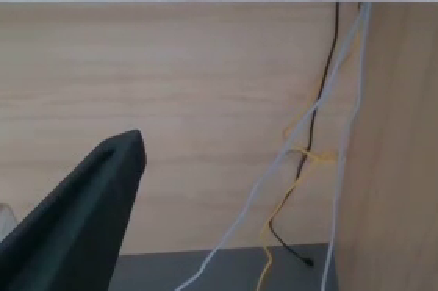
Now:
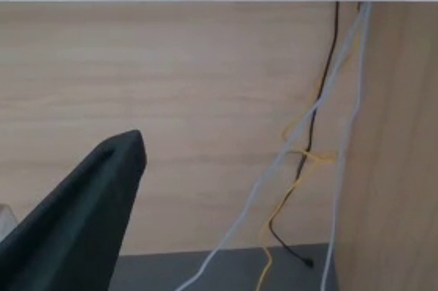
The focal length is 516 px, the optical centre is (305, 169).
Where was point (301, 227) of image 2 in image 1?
[301, 227]
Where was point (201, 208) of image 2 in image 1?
[201, 208]
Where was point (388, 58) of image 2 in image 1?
[389, 58]
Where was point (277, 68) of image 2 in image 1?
[277, 67]
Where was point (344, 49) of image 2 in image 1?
[345, 48]
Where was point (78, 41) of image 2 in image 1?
[78, 40]
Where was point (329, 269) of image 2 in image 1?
[329, 269]
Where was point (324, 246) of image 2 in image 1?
[324, 246]
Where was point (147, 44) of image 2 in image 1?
[147, 43]
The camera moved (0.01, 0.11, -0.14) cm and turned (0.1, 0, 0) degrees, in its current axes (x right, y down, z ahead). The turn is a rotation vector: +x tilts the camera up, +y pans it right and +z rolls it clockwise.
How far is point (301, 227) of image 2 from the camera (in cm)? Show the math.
Same point in image 1: (301, 227)
Lens distortion: small
Without the rotation = (301, 227) rotated by (-0.1, 0, 0) degrees = (301, 228)
Shift in y = 228 - 227 = 1 px, too small to triangulate
Estimated depth ≈ 118.5 cm
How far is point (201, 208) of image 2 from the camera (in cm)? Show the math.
Same point in image 1: (201, 208)
Lens distortion: small
Without the rotation = (201, 208) rotated by (-0.1, 0, 0) degrees = (201, 209)
Shift in y = 209 - 208 = 1 px, too small to triangulate
Estimated depth ≈ 111.1 cm
